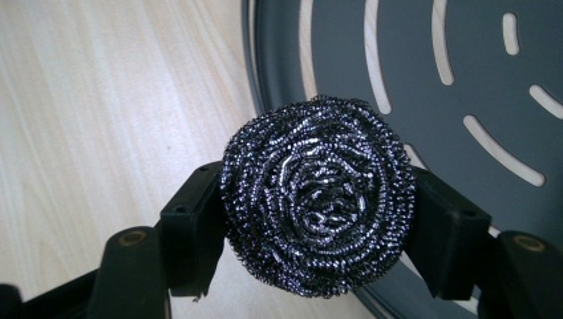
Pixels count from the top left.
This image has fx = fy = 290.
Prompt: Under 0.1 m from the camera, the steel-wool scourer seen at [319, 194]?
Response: Yes

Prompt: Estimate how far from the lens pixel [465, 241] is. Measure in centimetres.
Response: 6.4 cm

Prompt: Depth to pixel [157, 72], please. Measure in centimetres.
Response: 18.8 cm

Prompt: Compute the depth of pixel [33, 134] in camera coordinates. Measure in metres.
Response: 0.194 m

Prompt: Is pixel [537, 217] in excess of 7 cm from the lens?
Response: Yes

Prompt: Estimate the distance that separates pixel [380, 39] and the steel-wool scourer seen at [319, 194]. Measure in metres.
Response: 0.149 m

